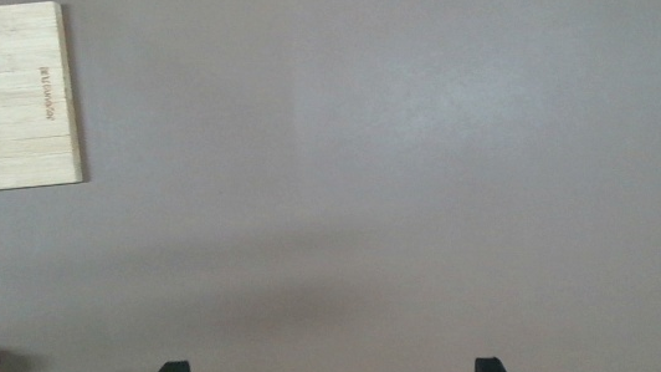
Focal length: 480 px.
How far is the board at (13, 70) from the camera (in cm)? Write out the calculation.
Physical span ≈ 23.5 cm
Opposite edges: (8, 5), (24, 186)
Apparent span = √((24 − 8)² + (186 − 5)²) = 182 px
Depth = focal length × physical span / apparent span = 480 × 23.5 / 182 = 62.0 cm
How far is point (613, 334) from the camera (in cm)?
66.1
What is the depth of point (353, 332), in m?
0.664
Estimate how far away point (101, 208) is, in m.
0.654
